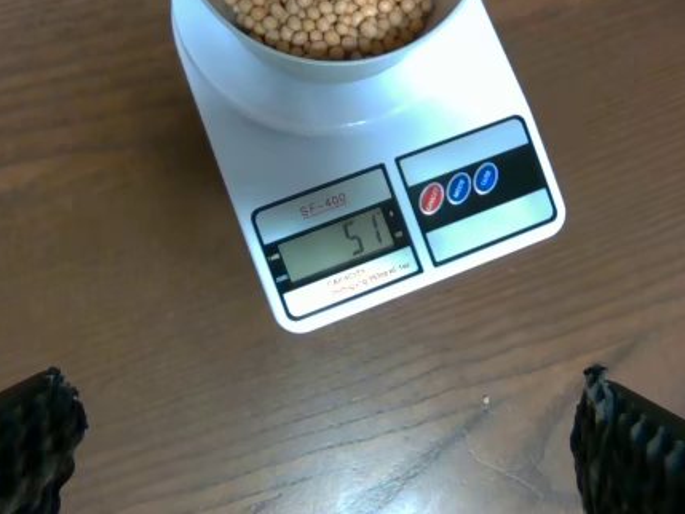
Relative to the end effector, the scale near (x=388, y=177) falls on the right.
The approach-axis offset between the TCP and the scale is 7 inches.
